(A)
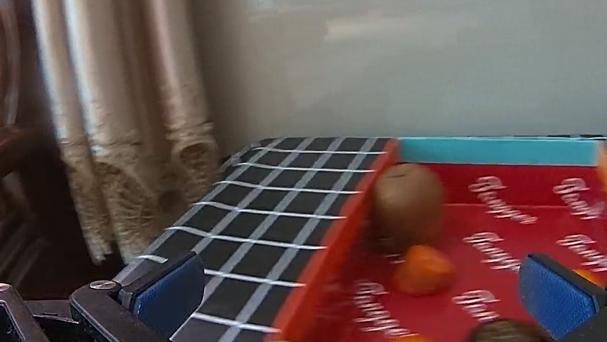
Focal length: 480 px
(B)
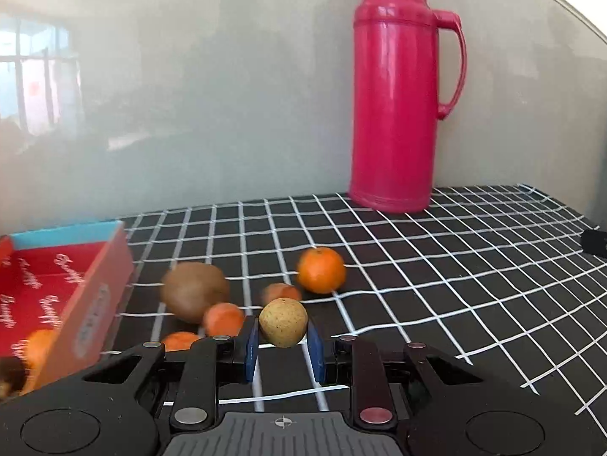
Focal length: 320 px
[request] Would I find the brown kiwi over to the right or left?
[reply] left
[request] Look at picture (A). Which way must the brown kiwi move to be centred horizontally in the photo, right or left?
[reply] left
